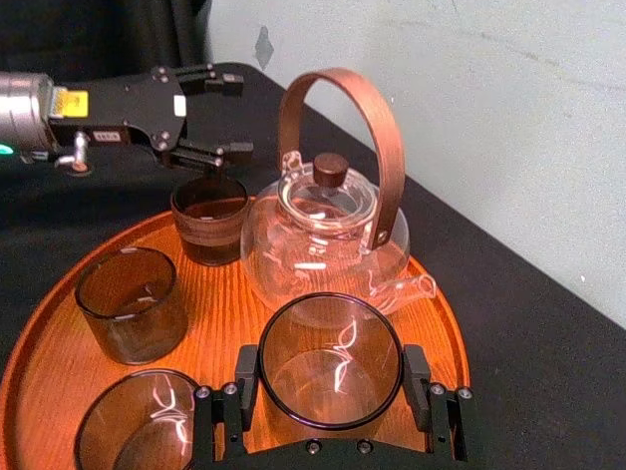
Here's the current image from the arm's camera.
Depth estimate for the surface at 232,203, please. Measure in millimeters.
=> 384 millimeters
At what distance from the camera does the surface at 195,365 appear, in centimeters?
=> 29.2 centimeters
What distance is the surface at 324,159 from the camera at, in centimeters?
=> 29.2 centimeters
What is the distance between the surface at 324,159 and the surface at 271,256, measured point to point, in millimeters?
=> 84 millimeters
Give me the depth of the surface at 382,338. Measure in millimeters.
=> 188 millimeters
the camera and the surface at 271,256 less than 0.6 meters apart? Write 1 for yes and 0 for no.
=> 1
